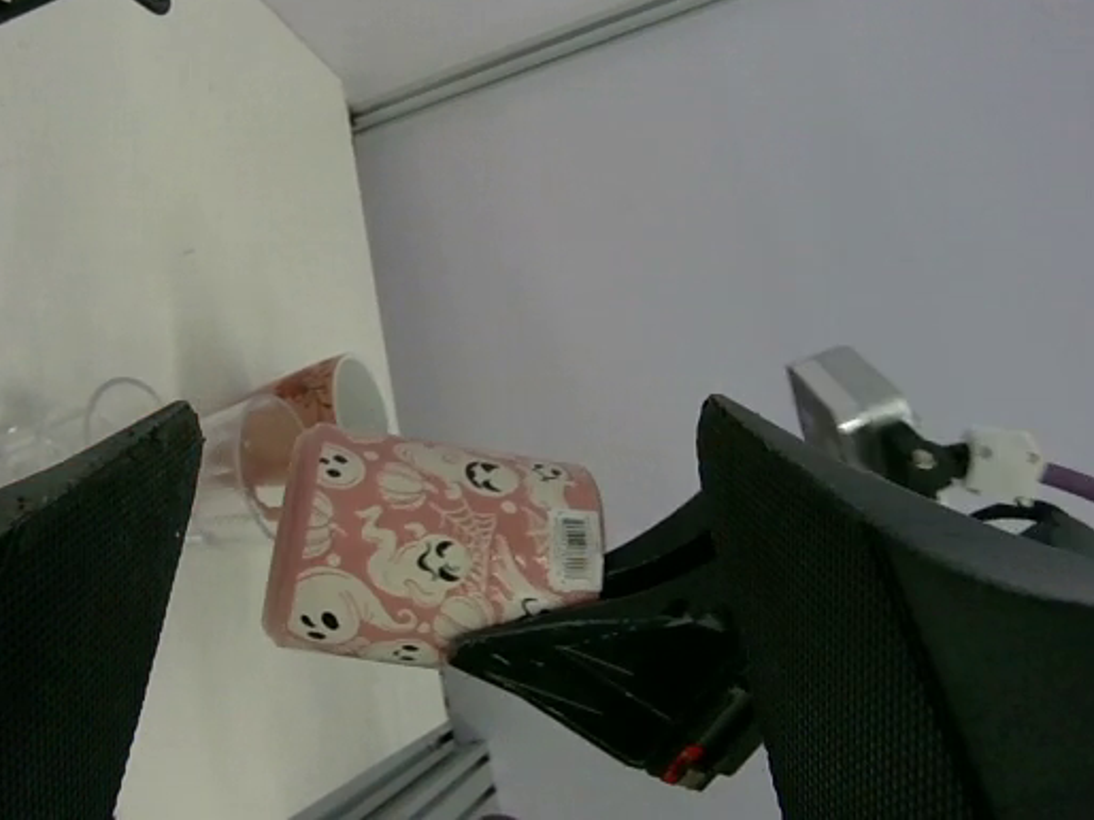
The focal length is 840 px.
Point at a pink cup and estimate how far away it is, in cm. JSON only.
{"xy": [411, 544], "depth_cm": 29.4}
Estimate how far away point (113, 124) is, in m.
0.545
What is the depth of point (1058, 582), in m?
0.070
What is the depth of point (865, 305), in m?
0.797
